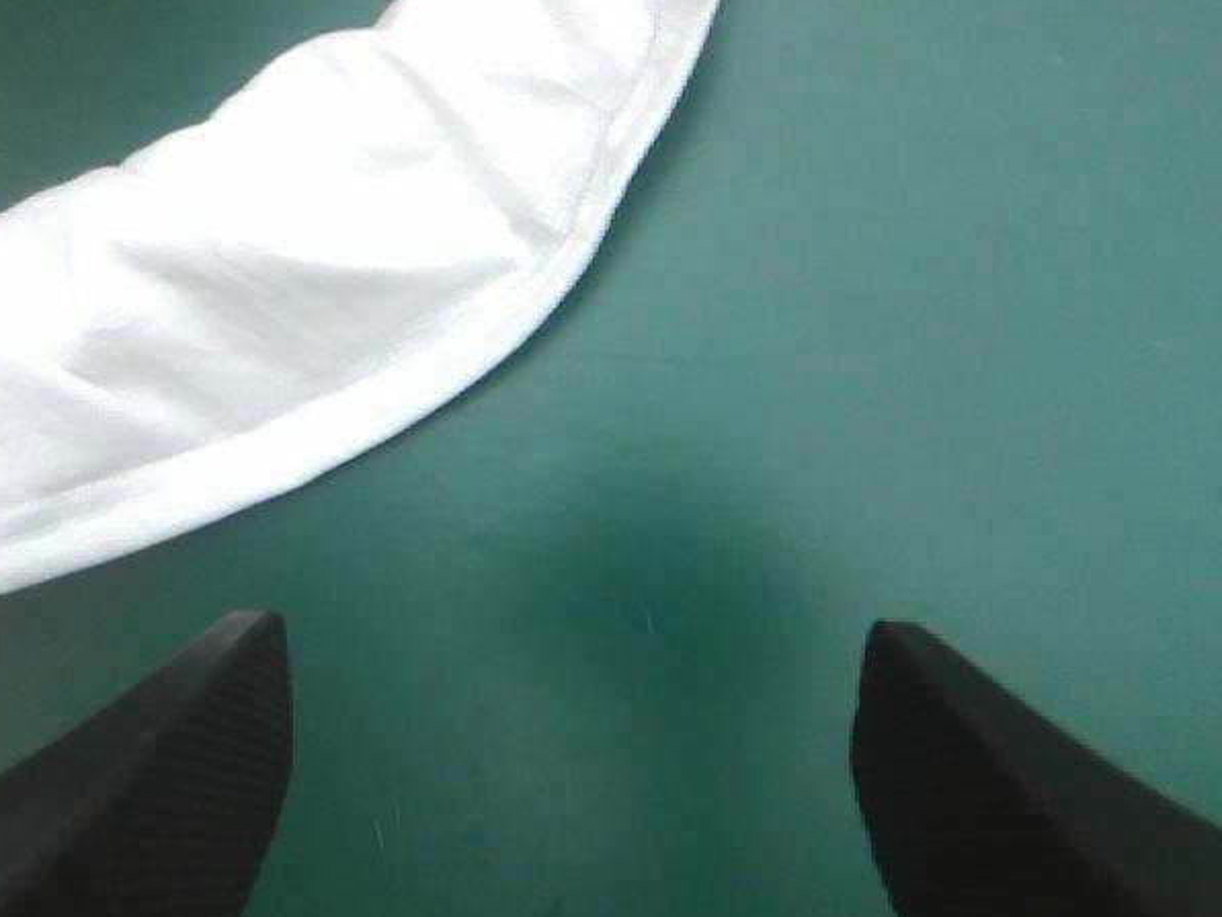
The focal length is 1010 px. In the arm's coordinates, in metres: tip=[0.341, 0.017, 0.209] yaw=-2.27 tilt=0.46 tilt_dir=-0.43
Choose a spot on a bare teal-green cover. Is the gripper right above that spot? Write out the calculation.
Bare teal-green cover: pixel (897, 286)
Spot straight below the gripper: (634, 597)
Error right in the picture ≈ 0.063 m
Error up in the picture ≈ 0.078 m
Picture right, in the arm's axes = (cos(yaw), sin(yaw)) = (cos(-2.27), sin(-2.27)) = (-0.644, -0.765)
Picture up, in the arm's axes = (-sin(yaw), cos(yaw)) = (0.765, -0.644)
Move = error right × picture right + error up × picture up = 0.063 × (-0.644, -0.765) + 0.078 × (0.765, -0.644) = (0.019, -0.098) m
Target = tip + move = (0.341, 0.017) + (0.019, -0.098) = (0.360, -0.081) m
Distance to move = √(0.019² + (-0.098)²) = 0.100 m
Lined up (within 0.02 m)? 0.100 ≥ 0.02, so no
